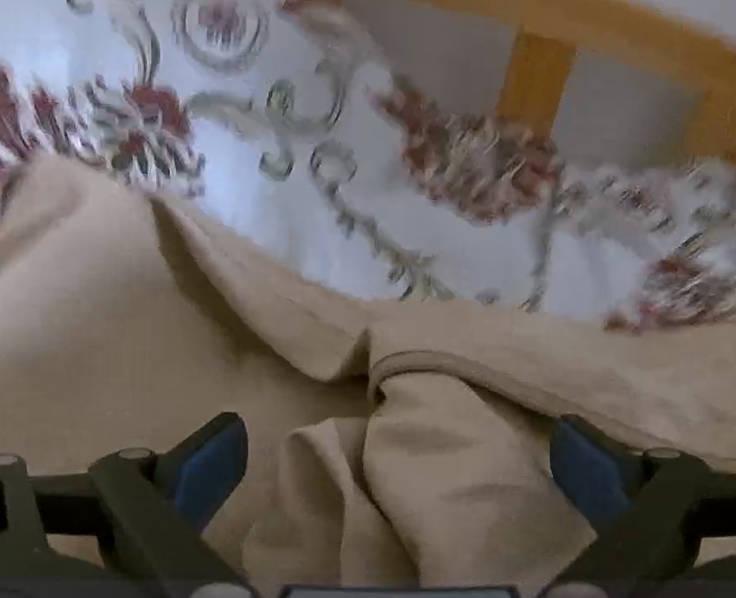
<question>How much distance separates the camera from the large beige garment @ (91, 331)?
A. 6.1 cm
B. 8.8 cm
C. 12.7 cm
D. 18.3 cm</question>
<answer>D.</answer>
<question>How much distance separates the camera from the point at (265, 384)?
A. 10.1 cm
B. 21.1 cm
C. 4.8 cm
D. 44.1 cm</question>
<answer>B.</answer>
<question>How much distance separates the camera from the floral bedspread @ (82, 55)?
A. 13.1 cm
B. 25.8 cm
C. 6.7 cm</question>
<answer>B.</answer>
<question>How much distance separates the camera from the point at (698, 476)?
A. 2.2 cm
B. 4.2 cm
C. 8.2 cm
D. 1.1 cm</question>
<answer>C.</answer>
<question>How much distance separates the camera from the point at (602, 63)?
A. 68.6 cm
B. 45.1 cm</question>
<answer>B.</answer>
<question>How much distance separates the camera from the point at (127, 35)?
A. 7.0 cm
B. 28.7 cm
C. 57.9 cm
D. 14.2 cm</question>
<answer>B.</answer>
